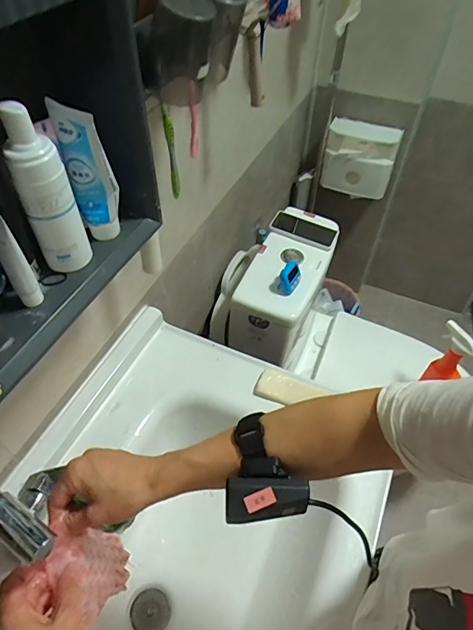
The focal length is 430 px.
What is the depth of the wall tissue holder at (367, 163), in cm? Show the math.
Edge pixels: (366, 122), (351, 198)
Physical size ≈ 25.4 cm
Apparent size = √((366 − 351)² + (198 − 122)²) = 77 px
Depth = focal length × physical size ÷ apparent size = 430 × 25.4 ÷ 77 = 141.8 cm
